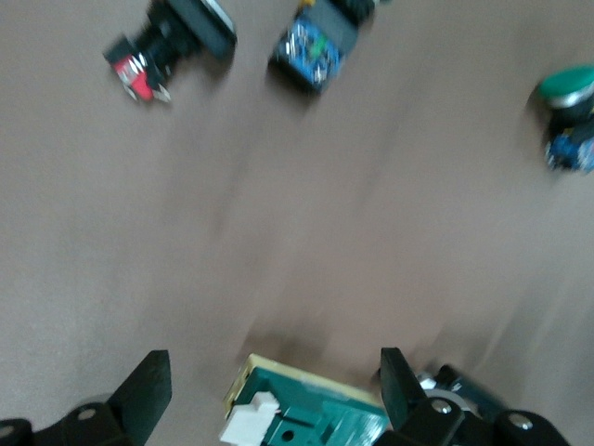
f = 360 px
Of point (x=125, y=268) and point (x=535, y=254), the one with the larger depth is point (x=535, y=254).
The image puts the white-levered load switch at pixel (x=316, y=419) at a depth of 23.3 cm.
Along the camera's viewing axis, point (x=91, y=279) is 21.5 cm out.
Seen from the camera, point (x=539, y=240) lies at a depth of 32.3 cm.
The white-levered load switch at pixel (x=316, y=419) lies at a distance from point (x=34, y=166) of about 22.5 cm.
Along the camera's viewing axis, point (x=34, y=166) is 19.4 cm out.
